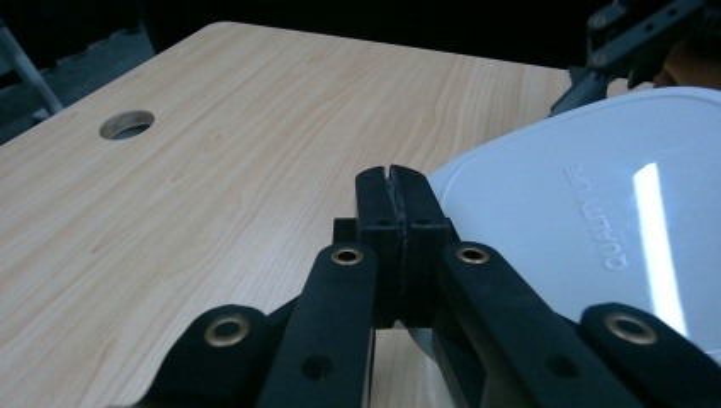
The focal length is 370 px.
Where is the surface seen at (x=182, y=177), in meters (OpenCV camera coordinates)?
(-0.144, -0.022, 0.298)

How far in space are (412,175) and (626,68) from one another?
0.153 m

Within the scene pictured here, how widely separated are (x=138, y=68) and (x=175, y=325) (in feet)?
1.166

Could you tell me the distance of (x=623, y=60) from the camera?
0.180m

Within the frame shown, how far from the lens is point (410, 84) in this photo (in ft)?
1.296

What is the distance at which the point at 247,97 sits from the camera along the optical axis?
38.1cm

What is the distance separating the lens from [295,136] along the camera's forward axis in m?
0.333

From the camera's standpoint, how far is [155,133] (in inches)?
13.44

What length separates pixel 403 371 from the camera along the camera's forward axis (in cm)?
19.1

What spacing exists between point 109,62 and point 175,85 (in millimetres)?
2062

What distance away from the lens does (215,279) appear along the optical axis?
231mm

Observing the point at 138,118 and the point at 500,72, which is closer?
the point at 138,118

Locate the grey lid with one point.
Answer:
(587, 204)

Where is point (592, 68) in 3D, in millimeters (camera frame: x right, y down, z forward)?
(114, -67, 180)

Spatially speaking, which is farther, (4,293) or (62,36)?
(62,36)

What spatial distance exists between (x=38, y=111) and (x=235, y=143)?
195.9 centimetres

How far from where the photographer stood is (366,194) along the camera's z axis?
102 millimetres
